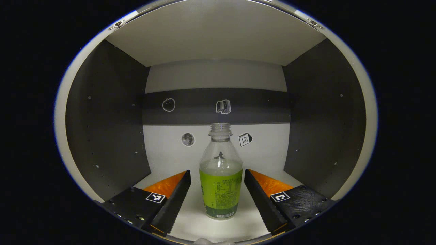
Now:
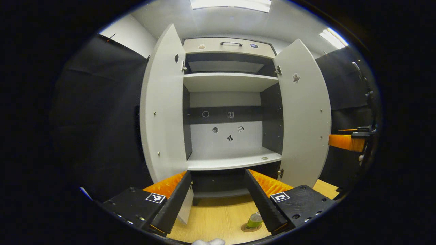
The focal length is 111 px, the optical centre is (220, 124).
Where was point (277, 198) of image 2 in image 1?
on the gripper
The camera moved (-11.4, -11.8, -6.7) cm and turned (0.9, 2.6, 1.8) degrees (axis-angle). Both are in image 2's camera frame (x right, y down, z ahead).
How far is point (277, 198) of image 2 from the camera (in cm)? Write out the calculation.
Same point in image 1: it moves with the camera, so can't triangulate
Estimated depth ≈ 6.5 cm
